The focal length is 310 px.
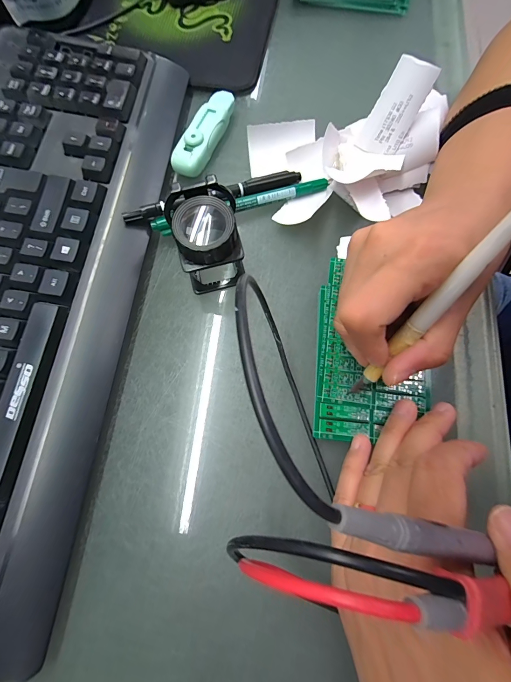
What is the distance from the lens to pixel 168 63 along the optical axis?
0.908 ft

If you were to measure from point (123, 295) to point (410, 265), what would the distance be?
0.587ft

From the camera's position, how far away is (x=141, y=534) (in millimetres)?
181

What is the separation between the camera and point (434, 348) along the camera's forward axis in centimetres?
15.4

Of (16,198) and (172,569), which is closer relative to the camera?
(172,569)

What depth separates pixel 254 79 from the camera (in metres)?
0.286

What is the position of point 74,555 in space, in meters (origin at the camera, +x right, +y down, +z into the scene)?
(-0.105, 0.125, 0.178)

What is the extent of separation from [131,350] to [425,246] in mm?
189

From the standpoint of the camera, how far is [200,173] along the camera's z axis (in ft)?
0.839

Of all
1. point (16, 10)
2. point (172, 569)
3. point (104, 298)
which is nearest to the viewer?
point (172, 569)

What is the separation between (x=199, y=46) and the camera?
303 millimetres

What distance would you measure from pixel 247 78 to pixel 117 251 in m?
0.212

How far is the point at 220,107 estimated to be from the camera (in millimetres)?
262

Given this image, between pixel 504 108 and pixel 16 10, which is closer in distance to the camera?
pixel 504 108

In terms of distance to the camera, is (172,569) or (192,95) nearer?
(172,569)

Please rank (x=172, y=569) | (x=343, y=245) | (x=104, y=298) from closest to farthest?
(x=172, y=569)
(x=104, y=298)
(x=343, y=245)

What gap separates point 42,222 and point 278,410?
20.4cm

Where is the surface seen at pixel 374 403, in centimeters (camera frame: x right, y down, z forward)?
(7.4, 3.9, 19.1)

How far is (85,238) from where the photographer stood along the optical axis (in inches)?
8.34

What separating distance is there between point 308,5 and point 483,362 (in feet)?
1.307

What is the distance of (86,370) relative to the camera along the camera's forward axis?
7.66 inches

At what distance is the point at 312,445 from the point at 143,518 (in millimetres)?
111

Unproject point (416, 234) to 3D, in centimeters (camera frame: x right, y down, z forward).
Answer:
(7.4, -4.9, 14.1)
